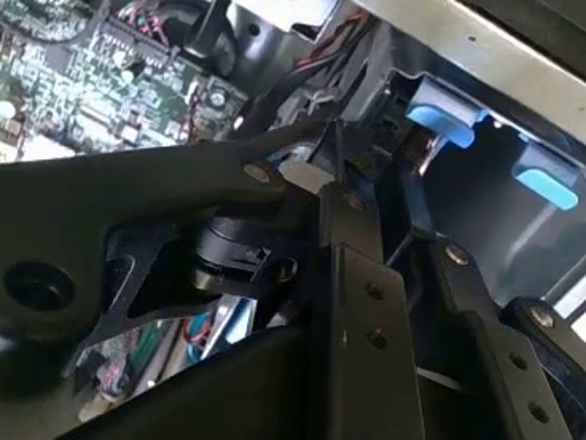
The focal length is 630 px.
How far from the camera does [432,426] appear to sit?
82 millimetres

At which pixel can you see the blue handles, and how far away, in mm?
[443, 117], 139 mm

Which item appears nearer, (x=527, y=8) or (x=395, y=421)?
(x=395, y=421)

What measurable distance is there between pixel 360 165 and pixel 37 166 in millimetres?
69

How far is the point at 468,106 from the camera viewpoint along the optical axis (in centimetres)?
14.2

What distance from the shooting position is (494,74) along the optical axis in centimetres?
12.3

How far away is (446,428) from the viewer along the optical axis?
83 millimetres

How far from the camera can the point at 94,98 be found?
30.4 cm

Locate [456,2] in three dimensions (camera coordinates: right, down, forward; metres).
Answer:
(0.031, -0.042, 0.117)

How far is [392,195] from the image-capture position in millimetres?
142

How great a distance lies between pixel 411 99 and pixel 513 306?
0.06 metres

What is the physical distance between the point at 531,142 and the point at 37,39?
232 millimetres

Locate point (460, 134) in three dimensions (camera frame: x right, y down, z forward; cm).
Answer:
(3.9, -2.0, 14.2)

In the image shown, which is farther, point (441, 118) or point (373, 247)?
point (441, 118)

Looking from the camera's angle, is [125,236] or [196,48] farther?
[196,48]

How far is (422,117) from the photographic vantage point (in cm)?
14.1

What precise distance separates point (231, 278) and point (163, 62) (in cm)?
20.1

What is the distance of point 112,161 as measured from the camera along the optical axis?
0.09m
